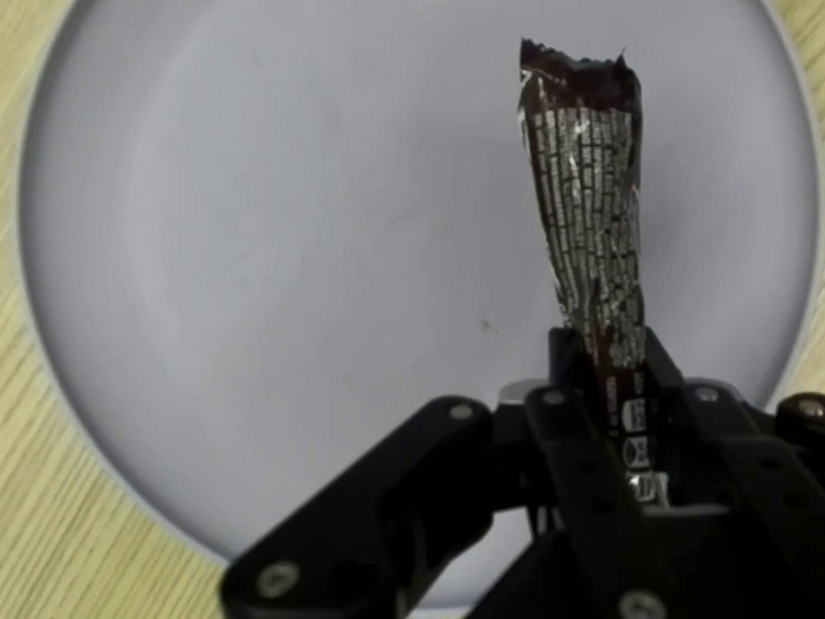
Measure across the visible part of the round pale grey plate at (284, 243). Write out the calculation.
True span: about 26.8 cm
Edges: (25, 279), (815, 279)
Span in the image = 815 - 25 = 790 px
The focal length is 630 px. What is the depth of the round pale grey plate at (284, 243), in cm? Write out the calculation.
Distance = focal length * true span / span in the image = 630 * 26.8 / 790 = 21.4 cm
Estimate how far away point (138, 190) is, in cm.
22.2
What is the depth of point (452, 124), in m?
0.220
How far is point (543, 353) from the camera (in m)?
0.220
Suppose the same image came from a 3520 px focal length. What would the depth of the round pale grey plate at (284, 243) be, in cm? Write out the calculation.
Distance = focal length * true span / span in the image = 3520 * 26.8 / 790 = 119.4 cm
